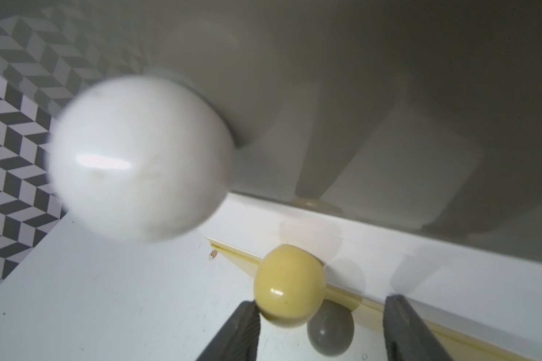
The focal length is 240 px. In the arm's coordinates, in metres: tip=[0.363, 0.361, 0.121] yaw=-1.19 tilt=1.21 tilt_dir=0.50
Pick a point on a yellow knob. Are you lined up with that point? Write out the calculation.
Yellow knob: at (289, 285)
Going straight down, the gripper lands at: (320, 308)
Offset right in the picture ≈ -0.009 m
Offset up in the picture ≈ 0.006 m
Picture right, in the arm's axes = (cos(yaw), sin(yaw)) = (cos(-1.19), sin(-1.19)) = (0.372, -0.928)
Picture up, in the arm's axes = (-sin(yaw), cos(yaw)) = (0.928, 0.372)
Move = offset right × picture right + offset up × picture up = -0.009 × (0.372, -0.928) + 0.006 × (0.928, 0.372) = (0.002, 0.011) m
New position = tip + move = (0.363, 0.361) + (0.002, 0.011) = (0.365, 0.372) m
Length of the move = √(0.002² + 0.011²) = 0.011 m
Lined up (within 0.02 m)? 0.011 < 0.02, so yes
